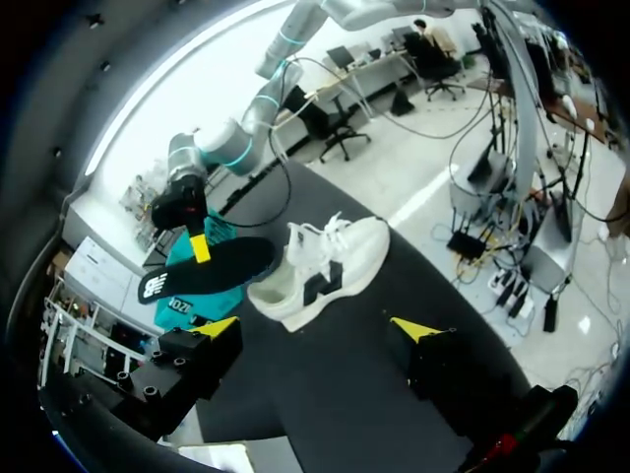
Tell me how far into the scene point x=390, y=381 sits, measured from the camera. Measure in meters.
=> Estimated at 0.247 m.
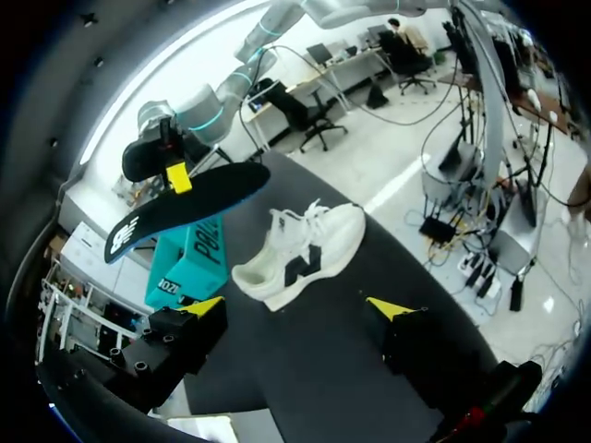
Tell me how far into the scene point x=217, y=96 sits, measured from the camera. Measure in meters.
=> Estimated at 0.386 m.
